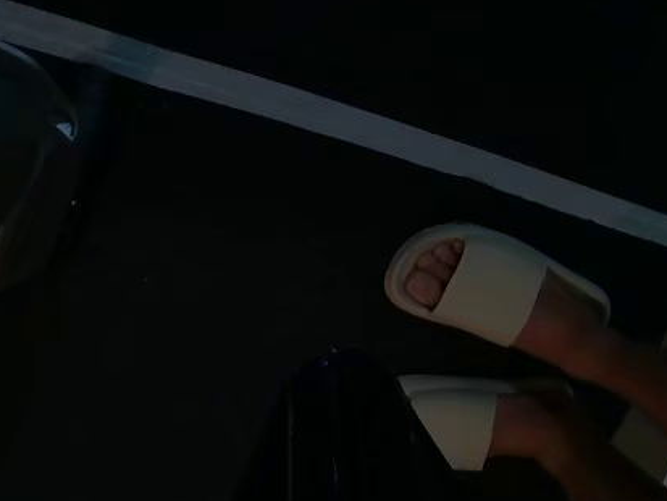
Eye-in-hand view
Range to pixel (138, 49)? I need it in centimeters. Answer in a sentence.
The distance from the camera to pixel (138, 49) is 57.5 centimeters.
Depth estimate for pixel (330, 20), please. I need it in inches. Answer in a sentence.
The estimated depth of pixel (330, 20) from the camera is 23.7 inches.
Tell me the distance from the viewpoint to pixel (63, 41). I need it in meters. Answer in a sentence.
The camera sees pixel (63, 41) at a depth of 0.560 meters.
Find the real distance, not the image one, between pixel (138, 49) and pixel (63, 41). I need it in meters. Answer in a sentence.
A string stretched from pixel (138, 49) to pixel (63, 41) would measure 0.065 meters.
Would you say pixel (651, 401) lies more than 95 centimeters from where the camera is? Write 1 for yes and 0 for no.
0
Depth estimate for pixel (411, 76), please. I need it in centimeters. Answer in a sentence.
Along the camera's viewing axis, pixel (411, 76) is 63.1 centimeters out.
